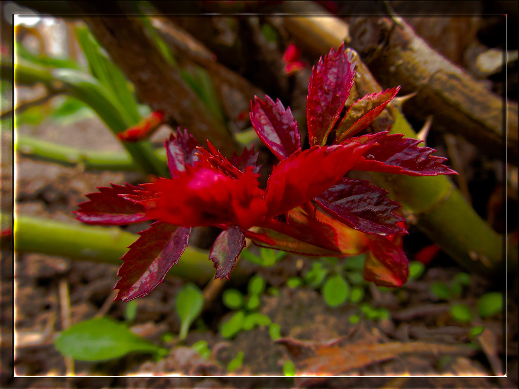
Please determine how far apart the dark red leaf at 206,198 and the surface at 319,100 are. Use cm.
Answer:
~3.7 cm
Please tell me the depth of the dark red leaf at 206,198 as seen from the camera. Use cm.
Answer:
~7.0 cm
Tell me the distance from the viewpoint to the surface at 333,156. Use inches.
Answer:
~2.7 in
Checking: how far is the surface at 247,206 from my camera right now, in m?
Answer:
~0.073 m
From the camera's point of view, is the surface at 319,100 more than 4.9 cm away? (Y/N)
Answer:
Y
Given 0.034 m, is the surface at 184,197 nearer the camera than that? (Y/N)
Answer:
N
